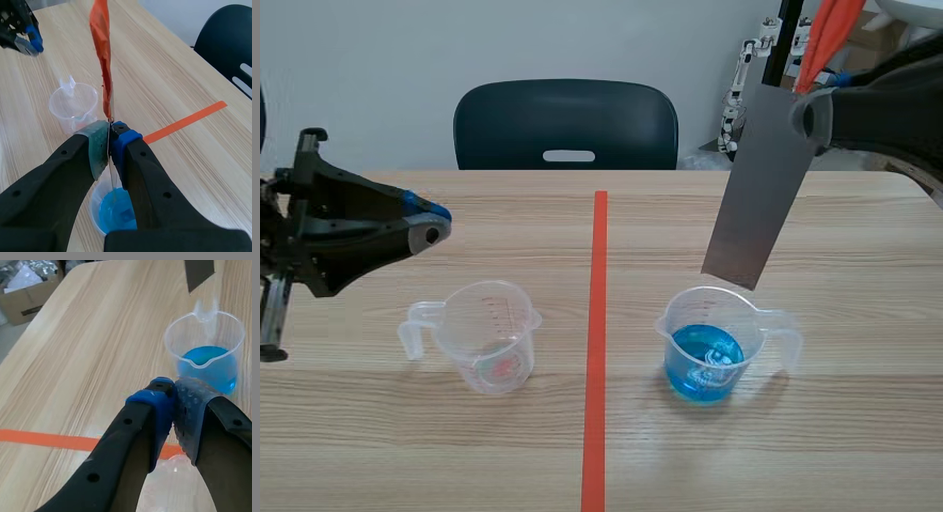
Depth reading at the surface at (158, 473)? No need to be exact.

13 inches.

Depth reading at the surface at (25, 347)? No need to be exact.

23 inches.

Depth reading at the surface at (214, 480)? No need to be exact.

4 inches.

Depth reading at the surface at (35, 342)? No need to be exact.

23 inches.

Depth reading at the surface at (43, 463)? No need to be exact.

15 inches.

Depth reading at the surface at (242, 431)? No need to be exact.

3 inches.

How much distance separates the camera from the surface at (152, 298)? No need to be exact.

23 inches.

